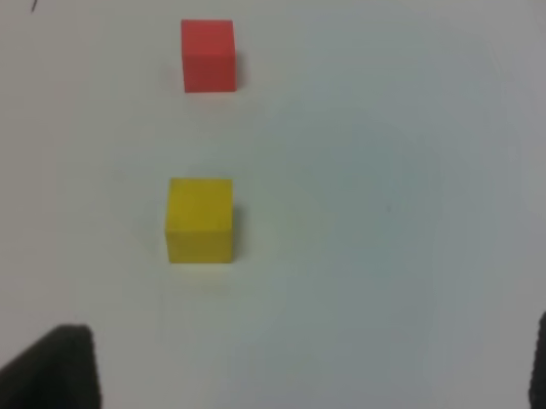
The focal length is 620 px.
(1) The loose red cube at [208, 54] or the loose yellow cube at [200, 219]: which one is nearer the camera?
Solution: The loose yellow cube sits closer.
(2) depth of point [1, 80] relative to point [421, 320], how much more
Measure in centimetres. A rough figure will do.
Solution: 11cm more distance.
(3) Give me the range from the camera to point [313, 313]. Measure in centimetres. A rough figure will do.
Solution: 39cm, roughly.
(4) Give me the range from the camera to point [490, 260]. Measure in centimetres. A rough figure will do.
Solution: Estimated at 42cm.
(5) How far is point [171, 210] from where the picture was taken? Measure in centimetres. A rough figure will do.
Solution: That's 39cm.
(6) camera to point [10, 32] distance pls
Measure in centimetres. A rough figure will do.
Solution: I'd say 54cm.
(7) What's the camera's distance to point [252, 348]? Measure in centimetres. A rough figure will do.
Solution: 38cm.
